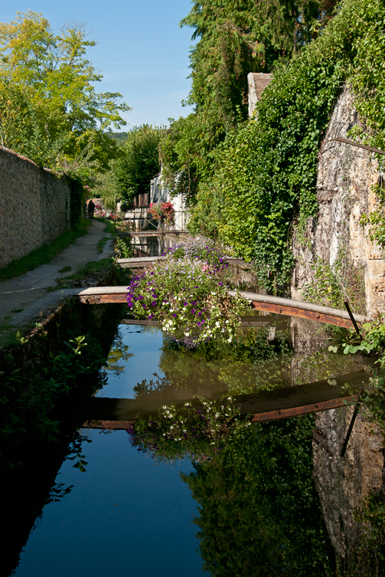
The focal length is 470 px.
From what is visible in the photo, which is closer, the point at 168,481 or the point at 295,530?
the point at 295,530

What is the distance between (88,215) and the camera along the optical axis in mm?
40177

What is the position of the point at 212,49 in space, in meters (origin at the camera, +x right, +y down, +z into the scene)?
(0.67, -8.07, 15.84)

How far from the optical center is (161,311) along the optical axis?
7.95 metres

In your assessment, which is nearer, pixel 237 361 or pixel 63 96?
pixel 237 361

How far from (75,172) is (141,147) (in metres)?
22.6

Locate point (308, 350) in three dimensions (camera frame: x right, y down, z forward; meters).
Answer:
(2.08, 1.11, 8.34)

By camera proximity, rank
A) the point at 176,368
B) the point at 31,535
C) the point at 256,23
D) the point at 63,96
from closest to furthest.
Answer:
the point at 31,535 < the point at 176,368 < the point at 256,23 < the point at 63,96

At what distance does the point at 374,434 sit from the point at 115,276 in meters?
8.24

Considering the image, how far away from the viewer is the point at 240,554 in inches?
141

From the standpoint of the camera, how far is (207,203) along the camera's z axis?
58.1ft

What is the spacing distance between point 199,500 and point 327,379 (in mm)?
3280

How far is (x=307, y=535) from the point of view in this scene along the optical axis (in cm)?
372

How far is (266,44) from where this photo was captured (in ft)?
51.6

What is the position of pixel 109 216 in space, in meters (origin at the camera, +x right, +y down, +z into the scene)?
(-7.71, -6.71, 43.44)

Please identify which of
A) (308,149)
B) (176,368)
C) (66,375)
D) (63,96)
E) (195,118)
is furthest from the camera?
(63,96)

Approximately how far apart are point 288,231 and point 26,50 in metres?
27.4

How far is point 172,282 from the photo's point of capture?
25.6ft

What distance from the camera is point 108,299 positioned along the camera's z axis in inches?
312

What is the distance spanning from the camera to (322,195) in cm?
995

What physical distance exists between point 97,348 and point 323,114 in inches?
259

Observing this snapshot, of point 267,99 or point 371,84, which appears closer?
point 371,84

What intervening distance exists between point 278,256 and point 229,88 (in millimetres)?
7638
